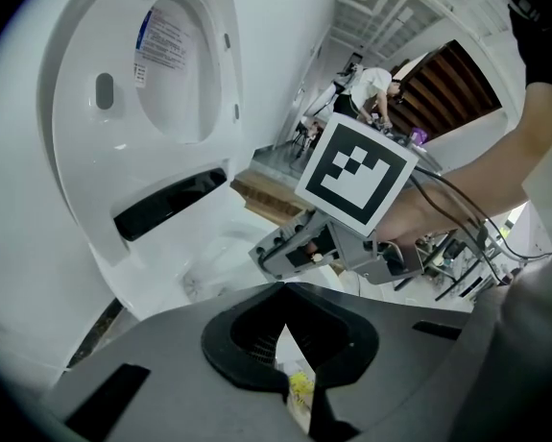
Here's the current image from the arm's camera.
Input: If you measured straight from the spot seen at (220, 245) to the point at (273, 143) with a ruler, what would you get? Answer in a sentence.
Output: The distance of the spot seen at (220, 245) from the point at (273, 143) is about 1884 millimeters.
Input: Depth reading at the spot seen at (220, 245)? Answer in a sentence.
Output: The distance from the camera to the spot seen at (220, 245) is 459 millimeters.
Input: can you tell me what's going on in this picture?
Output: a fisheye view from a gripper shows a white toilet with its lid and seat up, a second gripper device with a square marker held out on someone's arm, and a person in a white shirt leaning over in the background.
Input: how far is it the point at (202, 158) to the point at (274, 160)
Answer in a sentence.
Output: Measured in 3D, the distance from the point at (202, 158) to the point at (274, 160) is 1448 millimeters.
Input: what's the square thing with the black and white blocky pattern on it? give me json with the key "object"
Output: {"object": "fiducial marker"}
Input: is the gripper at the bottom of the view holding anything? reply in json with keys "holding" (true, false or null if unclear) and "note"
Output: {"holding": null, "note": "something white and yellow shows between the dark fingers, but it's unclear whether it's being gripped"}
